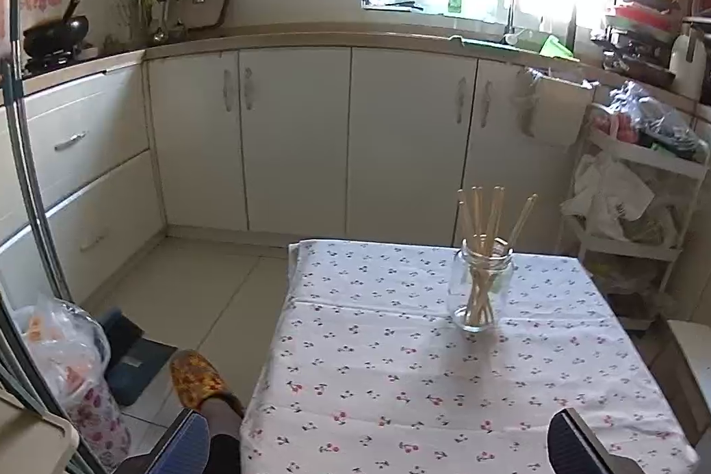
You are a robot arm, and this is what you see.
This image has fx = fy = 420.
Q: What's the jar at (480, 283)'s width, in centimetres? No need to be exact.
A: Maybe 8 centimetres.
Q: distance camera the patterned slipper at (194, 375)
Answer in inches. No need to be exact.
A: 35 inches from the camera.
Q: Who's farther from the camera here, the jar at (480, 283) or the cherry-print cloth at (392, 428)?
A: It would be the jar.
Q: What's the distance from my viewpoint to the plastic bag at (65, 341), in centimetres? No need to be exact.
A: Somewhere near 65 centimetres.
